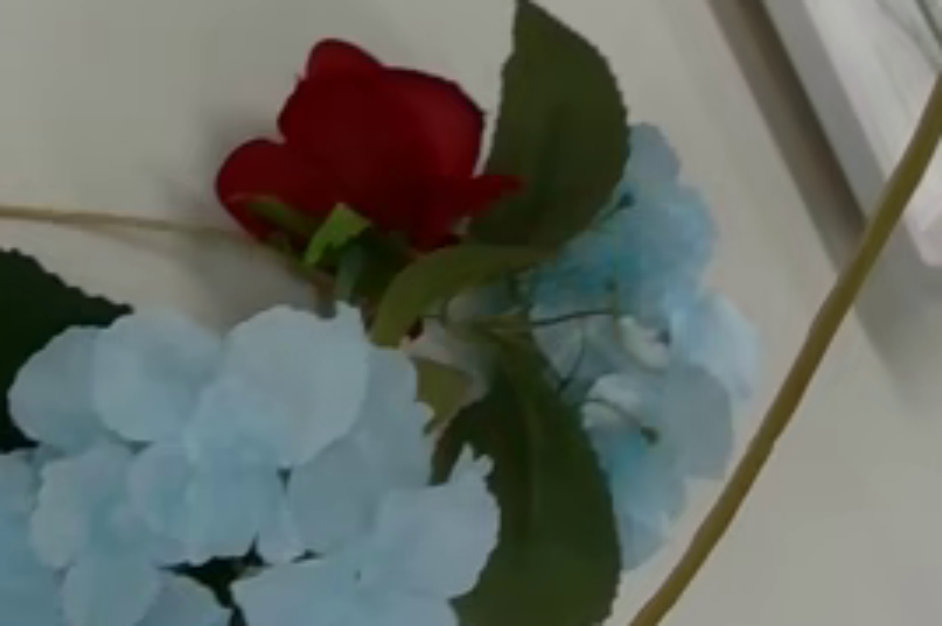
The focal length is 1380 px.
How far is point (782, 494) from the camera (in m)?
0.61
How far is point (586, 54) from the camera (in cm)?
47.0
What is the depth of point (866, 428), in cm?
68.0
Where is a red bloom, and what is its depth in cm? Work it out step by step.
Position in the image: (411, 155)
Edges: (286, 106), (450, 237)
Apparent span = sqrt((450 - 286)^2 + (237 - 106)^2) = 210 px
Real span ≈ 6.5 cm
Depth = focal length * real span / apparent span = 1380 * 6.5 / 210 = 42.7 cm
